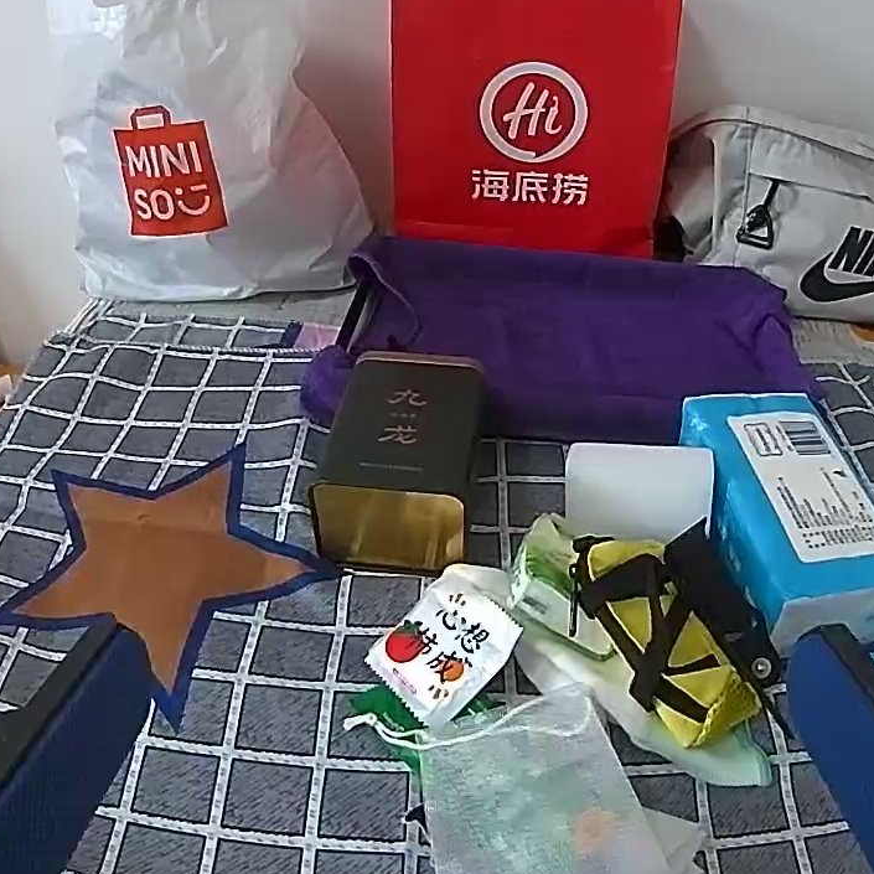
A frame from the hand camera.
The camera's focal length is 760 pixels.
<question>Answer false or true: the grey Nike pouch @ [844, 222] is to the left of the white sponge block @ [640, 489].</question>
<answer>False.</answer>
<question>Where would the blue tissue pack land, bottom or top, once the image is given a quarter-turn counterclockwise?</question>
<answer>Top.</answer>
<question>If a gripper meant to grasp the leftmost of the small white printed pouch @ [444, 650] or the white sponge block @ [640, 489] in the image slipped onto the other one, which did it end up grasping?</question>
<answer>The white sponge block.</answer>
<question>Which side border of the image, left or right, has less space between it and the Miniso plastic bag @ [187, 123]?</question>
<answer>Left.</answer>
